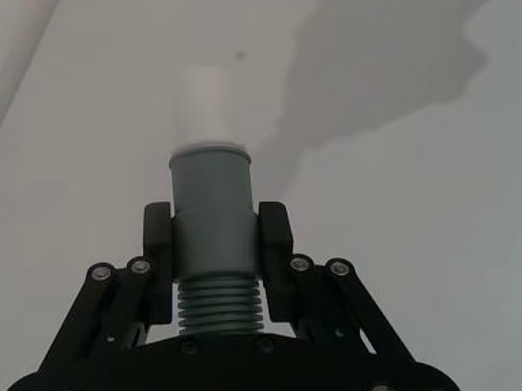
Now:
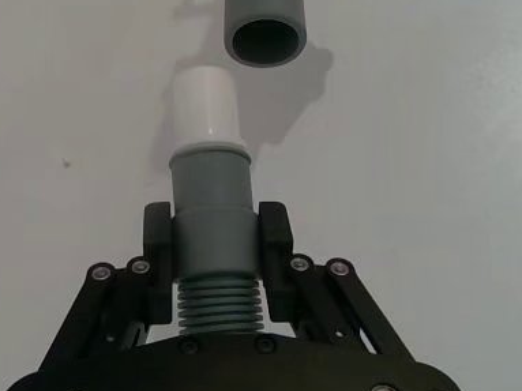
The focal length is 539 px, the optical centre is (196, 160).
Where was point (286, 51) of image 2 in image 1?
moved
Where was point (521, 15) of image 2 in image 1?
out of view
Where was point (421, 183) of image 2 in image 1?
out of view
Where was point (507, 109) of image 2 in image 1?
out of view
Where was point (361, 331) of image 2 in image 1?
on the gripper
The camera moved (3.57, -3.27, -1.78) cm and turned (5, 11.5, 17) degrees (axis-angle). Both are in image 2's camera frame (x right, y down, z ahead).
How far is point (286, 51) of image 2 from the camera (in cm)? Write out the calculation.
Same point in image 1: it moved, so can't triangulate
Estimated depth ≈ 18.6 cm
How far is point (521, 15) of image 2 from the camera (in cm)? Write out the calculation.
Same point in image 1: out of view, so can't triangulate
Estimated depth ≈ 28.8 cm
